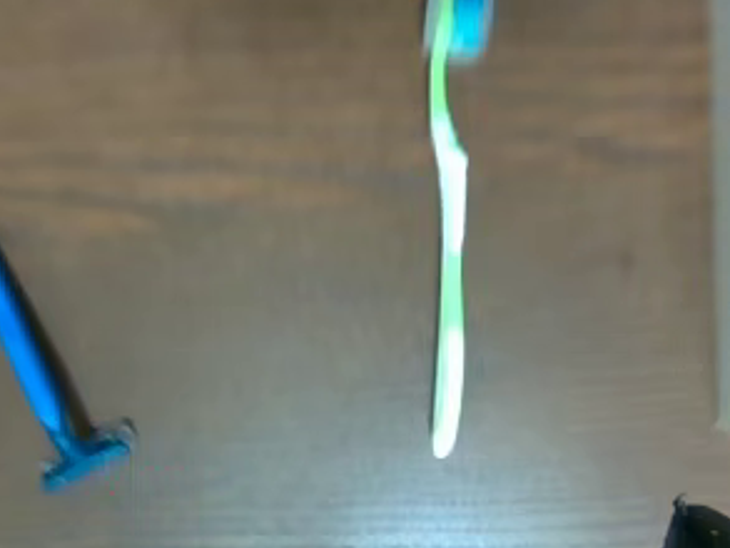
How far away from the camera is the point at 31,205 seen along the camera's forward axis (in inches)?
12.58

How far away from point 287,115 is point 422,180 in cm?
5.9

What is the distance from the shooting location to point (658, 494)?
32.7 centimetres

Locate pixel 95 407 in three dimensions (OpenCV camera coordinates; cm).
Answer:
(-11.1, 5.5, 32.3)

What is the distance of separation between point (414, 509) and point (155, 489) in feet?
0.345

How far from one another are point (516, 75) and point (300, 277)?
114 mm

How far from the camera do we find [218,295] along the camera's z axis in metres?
0.322

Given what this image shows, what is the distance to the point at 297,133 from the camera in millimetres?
320

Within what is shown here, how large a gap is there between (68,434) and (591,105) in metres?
0.241

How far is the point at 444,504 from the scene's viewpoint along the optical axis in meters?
0.326

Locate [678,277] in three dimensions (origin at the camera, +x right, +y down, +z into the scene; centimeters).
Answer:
(11.7, 0.1, 32.4)

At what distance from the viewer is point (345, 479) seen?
0.326 meters

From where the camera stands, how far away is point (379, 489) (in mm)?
326

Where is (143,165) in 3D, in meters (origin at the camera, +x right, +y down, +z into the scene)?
(-0.090, -0.044, 0.319)

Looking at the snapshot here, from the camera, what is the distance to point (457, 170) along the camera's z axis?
0.318 meters

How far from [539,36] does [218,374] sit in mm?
182

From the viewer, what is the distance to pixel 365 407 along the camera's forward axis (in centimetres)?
32.4

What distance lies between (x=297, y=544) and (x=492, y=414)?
93mm
